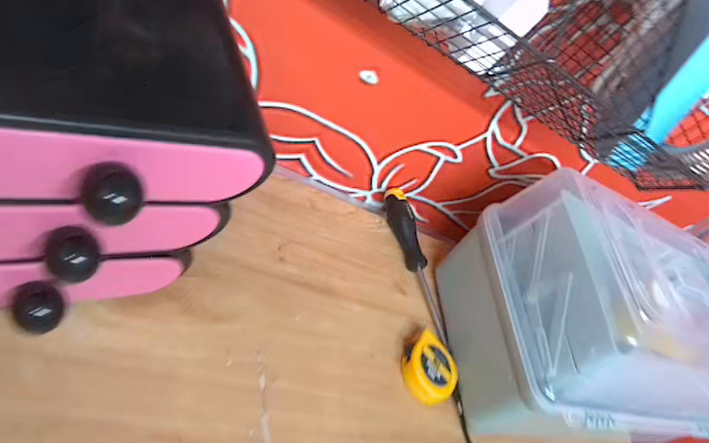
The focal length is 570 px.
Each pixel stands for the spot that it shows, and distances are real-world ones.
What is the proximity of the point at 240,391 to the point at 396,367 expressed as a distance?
17.1cm

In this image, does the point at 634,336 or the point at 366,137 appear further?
the point at 366,137

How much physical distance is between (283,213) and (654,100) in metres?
0.359

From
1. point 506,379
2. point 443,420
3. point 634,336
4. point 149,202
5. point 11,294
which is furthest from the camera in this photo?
point 443,420

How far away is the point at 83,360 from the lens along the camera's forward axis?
412 mm

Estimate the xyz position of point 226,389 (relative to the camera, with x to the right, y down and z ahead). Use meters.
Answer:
(-0.093, 0.118, 0.460)

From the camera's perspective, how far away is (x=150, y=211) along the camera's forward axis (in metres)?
0.358

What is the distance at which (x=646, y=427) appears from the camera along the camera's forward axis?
0.599 metres

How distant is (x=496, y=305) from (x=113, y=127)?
0.393 m

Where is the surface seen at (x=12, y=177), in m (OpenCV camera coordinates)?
(-0.158, -0.021, 0.291)

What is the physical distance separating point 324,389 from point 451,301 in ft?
0.608

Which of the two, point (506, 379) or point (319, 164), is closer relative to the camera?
point (506, 379)

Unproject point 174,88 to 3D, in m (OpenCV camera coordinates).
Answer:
(-0.096, -0.070, 0.325)

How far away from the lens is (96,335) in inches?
16.74

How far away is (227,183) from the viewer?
1.167 ft

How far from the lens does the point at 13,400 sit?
379 mm

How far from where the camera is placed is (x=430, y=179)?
65.3cm

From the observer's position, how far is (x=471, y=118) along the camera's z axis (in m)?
0.591

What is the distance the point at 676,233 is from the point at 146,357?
0.600m

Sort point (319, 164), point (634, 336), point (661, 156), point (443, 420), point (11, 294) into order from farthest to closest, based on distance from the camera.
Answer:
point (319, 164) → point (443, 420) → point (634, 336) → point (661, 156) → point (11, 294)

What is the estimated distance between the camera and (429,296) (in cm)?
64.9

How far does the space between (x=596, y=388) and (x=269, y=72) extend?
401 mm

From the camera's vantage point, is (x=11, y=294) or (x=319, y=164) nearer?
(x=11, y=294)
